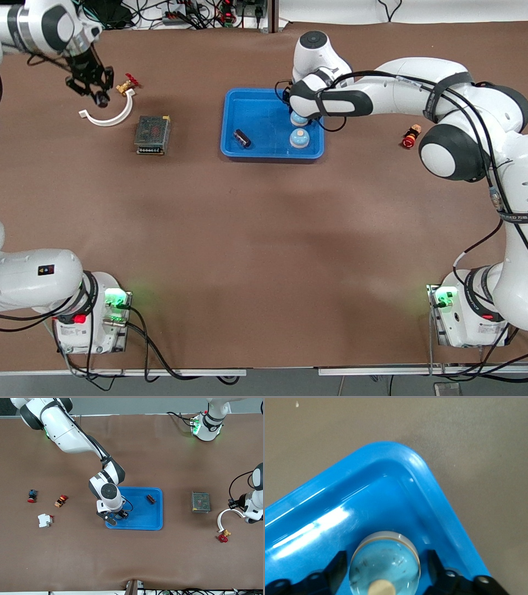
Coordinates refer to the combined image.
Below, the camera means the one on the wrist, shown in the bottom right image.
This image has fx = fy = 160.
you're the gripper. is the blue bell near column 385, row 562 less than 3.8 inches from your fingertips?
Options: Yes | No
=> Yes
